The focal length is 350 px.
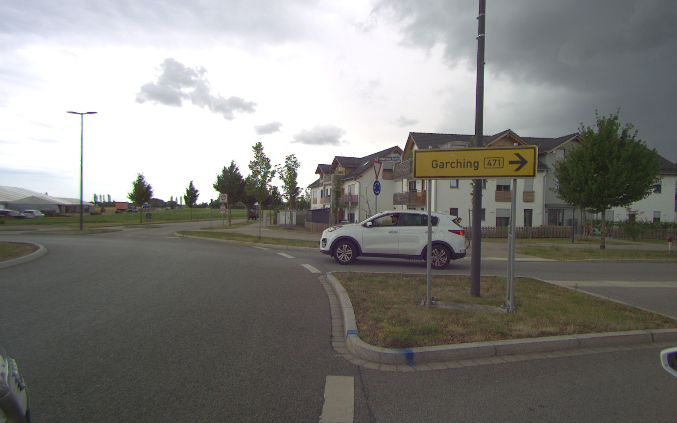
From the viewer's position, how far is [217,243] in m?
15.2

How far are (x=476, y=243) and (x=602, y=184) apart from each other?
654 cm

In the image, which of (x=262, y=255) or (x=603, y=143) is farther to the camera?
(x=603, y=143)

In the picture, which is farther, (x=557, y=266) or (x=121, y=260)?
(x=557, y=266)

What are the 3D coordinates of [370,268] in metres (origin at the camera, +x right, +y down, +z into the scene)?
(0.78, 1.38, 9.20)

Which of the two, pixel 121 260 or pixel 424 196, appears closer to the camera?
pixel 121 260

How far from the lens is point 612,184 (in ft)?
55.6

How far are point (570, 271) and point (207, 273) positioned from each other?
9.45 m

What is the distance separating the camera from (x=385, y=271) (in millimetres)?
8191

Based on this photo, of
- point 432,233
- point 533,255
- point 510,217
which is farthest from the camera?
point 510,217

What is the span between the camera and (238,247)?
43.6ft

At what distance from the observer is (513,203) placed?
33078 mm

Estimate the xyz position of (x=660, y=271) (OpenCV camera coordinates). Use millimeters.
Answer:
(9206, 1589, 9995)

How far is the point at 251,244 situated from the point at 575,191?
54.9 ft

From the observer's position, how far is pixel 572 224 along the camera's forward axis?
33853 millimetres

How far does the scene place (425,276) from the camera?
7.66 metres

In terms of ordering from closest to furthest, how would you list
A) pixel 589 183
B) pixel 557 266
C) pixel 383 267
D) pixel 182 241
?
pixel 383 267 → pixel 557 266 → pixel 182 241 → pixel 589 183

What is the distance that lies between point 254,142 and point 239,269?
42.0 ft

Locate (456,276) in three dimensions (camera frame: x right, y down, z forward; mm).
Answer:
(2602, 1354, 7815)

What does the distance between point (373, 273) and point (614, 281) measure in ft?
18.1

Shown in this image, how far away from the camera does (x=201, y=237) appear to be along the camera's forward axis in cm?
1894

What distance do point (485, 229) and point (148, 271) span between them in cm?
2637

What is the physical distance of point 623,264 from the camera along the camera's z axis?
1136 cm
